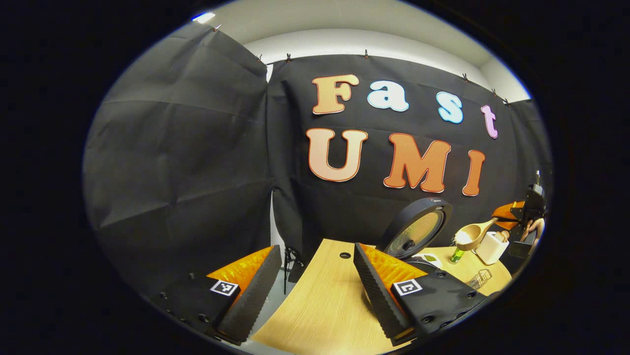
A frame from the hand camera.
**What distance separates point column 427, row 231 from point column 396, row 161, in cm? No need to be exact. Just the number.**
46

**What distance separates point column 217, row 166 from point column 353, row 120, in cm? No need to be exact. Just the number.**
71

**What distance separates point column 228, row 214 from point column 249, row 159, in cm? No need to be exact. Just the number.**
35

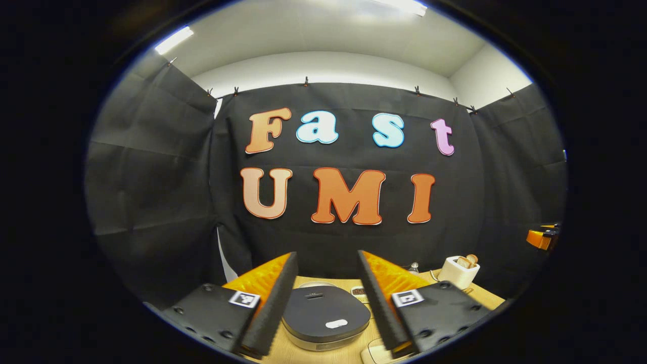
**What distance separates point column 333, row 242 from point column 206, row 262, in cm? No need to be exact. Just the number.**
87

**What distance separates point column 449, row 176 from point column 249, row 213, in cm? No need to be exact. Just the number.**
125

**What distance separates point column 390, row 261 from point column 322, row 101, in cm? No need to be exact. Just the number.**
116

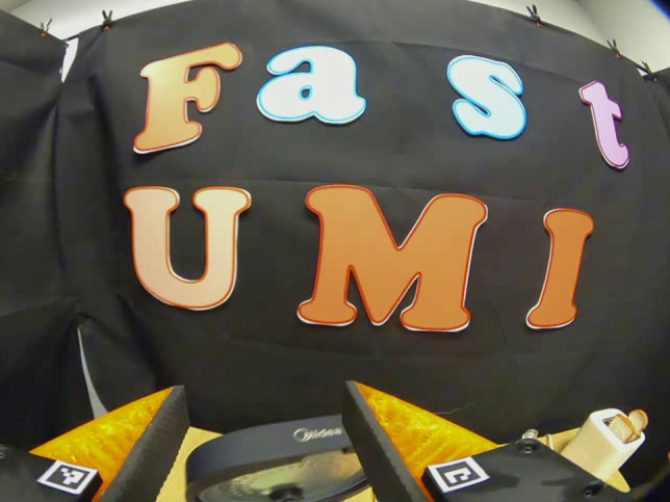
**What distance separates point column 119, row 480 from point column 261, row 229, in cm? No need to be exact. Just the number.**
62

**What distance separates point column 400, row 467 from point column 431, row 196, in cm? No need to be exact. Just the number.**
62

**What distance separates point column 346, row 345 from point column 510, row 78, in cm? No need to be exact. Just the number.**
80

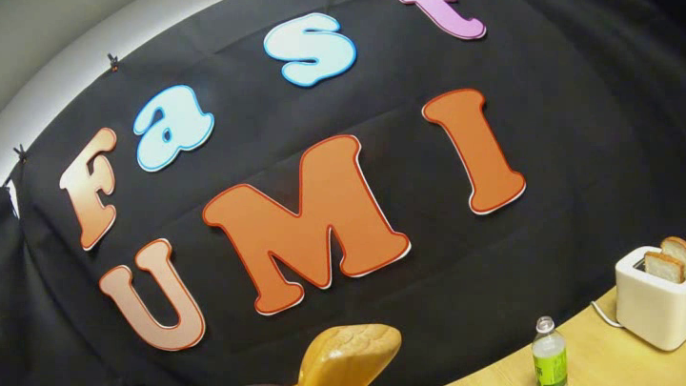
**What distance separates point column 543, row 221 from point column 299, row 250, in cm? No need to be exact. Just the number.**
58

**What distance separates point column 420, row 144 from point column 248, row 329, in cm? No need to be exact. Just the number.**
61

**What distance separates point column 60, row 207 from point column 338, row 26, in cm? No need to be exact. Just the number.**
100

